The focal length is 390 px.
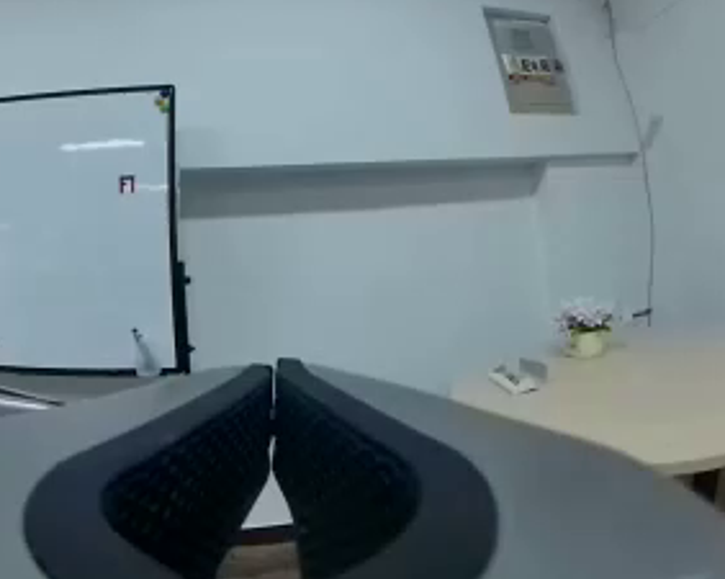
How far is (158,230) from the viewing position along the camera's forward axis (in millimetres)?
1058

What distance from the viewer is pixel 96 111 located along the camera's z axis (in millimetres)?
962

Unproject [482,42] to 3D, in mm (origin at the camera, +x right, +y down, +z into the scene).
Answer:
(596, -1082, 1542)

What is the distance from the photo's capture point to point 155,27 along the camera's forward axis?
1112mm

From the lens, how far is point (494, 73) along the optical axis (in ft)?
5.127

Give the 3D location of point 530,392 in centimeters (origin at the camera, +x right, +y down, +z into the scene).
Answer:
(42.6, 27.1, 101.3)

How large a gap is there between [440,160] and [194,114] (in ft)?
3.160

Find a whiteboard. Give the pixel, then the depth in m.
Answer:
(26, 225), 0.929 m

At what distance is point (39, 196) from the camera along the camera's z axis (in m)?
0.934

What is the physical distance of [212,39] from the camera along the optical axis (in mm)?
1183

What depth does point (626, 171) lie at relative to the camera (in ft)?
6.220

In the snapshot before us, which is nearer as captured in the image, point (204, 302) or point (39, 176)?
point (39, 176)

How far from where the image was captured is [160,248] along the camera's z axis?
1.065 meters

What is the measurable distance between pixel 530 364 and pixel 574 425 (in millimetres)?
346

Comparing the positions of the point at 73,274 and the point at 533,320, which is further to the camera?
the point at 533,320

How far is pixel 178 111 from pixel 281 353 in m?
0.974

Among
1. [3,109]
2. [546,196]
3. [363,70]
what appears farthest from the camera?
[546,196]

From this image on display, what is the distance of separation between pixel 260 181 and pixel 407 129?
60.9cm
